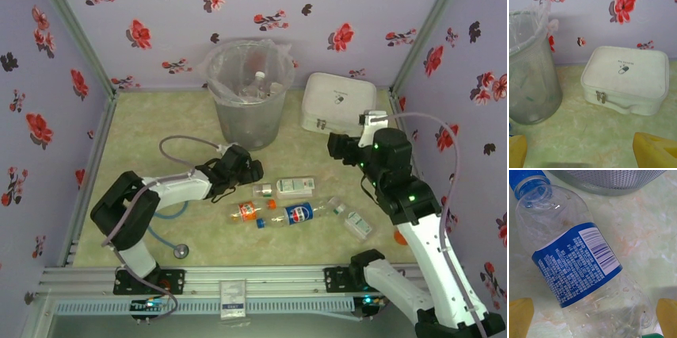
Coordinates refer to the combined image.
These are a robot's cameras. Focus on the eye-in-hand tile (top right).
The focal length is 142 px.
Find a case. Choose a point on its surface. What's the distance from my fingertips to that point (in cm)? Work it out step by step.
Where the fingertips would meet: at (579, 140), depth ≈ 9.3 cm
Case: at (626, 80), depth ≈ 42.9 cm
Forward = object depth - fingertip depth = 42.9 - 9.3 = 33.6 cm
Right of the fingertips ≈ 15.0 cm
Down from the fingertips ≈ -5.3 cm
Total distance = sqrt(forward^2 + right^2 + down^2) = sqrt(33.6^2 + 15.0^2 + (-5.3)^2) = 37.2 cm
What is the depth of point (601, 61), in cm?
49.9
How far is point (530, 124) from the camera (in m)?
0.475
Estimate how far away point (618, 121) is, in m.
0.440
